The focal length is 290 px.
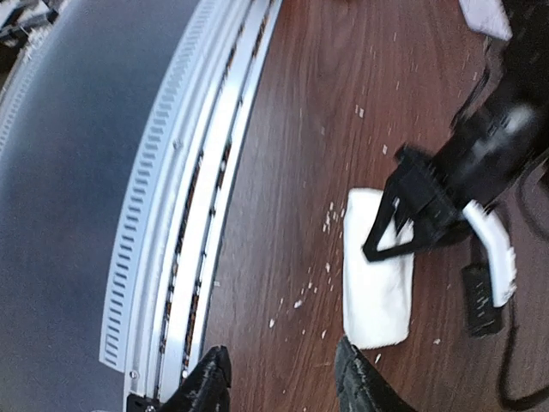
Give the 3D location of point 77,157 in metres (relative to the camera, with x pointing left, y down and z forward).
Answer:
(0.277, -0.064, 0.331)

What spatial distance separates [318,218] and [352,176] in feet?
0.19

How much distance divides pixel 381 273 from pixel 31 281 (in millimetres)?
452

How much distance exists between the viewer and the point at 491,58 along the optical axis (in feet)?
1.06

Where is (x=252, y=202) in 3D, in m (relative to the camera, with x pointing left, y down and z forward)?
(0.027, -0.002, 0.303)

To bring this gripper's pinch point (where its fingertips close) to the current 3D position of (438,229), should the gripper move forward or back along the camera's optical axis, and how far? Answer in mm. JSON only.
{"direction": "forward", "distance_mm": 77}

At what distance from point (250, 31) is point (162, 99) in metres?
0.15

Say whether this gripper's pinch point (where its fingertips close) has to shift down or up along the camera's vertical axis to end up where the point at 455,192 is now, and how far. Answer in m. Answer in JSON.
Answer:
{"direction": "up", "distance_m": 0.062}

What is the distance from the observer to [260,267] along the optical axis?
289 millimetres

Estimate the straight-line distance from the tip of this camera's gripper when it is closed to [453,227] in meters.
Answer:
0.15

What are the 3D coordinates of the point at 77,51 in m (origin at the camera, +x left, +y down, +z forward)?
(0.357, -0.272, 0.380)

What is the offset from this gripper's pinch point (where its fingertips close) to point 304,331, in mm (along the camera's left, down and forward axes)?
(-25, 73, 180)

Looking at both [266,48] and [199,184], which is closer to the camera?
[199,184]

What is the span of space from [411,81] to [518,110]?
213 mm

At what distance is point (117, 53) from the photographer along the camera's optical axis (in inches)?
14.35

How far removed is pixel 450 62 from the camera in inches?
12.71

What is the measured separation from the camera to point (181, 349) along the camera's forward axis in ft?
0.90

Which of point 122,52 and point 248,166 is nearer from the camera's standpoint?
point 248,166

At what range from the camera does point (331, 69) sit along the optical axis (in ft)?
1.08

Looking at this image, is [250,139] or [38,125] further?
[38,125]

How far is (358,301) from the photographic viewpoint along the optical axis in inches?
9.39

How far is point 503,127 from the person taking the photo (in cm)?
14.1

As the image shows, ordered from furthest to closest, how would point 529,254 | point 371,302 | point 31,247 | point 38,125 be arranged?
point 38,125 → point 31,247 → point 529,254 → point 371,302

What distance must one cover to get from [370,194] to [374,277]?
0.08m

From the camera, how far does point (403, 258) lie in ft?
0.82

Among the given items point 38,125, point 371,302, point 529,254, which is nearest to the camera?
point 371,302

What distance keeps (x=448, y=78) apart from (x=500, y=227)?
0.833ft
